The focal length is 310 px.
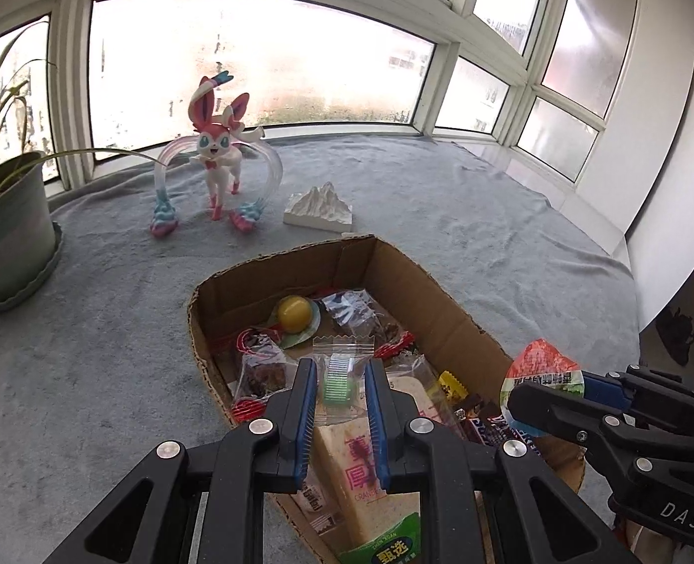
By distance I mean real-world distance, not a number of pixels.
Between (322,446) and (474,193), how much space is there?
1.935 feet

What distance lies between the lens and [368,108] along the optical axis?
0.703 meters

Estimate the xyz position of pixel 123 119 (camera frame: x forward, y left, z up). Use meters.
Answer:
(0.344, 0.358, 0.265)

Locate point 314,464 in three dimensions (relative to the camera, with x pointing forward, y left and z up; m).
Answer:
(0.160, 0.019, -0.109)

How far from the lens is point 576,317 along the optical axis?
0.361m

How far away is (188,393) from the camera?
0.618ft

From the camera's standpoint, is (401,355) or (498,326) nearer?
(401,355)

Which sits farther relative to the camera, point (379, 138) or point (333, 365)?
point (379, 138)

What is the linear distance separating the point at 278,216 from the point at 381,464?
0.337 meters

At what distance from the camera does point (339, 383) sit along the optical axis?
115 mm

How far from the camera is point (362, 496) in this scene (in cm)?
13.4

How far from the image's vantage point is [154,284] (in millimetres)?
250

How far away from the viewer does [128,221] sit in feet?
0.998

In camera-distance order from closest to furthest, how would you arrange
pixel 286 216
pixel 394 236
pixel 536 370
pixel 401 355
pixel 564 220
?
1. pixel 536 370
2. pixel 401 355
3. pixel 286 216
4. pixel 394 236
5. pixel 564 220

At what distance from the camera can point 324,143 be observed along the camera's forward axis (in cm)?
60.7

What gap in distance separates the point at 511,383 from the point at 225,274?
181 millimetres

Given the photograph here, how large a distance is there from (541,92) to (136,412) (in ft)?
5.553

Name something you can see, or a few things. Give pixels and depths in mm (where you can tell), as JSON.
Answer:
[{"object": "clear packet", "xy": [342, 371]}, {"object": "cardboard box", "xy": [448, 304], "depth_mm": 227}]
